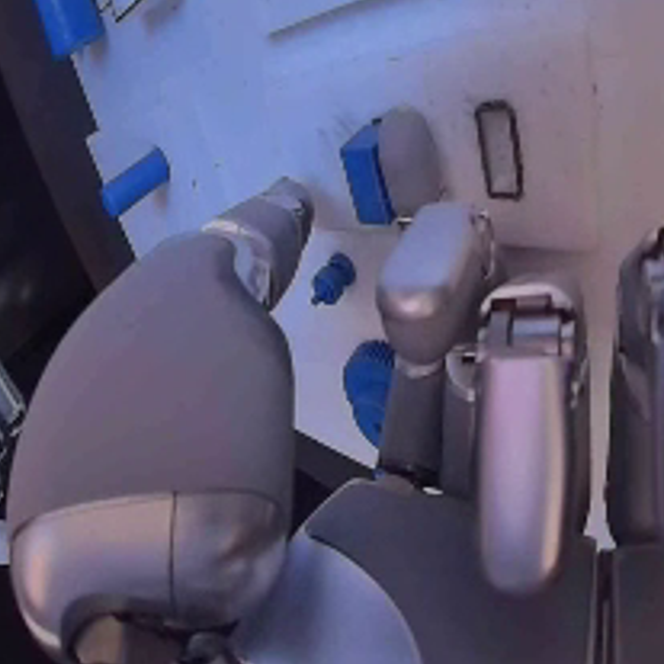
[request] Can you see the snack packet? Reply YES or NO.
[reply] NO
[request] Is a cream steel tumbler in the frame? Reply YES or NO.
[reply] NO
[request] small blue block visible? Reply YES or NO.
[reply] YES
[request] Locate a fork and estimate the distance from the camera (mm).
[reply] I don't see a fork.
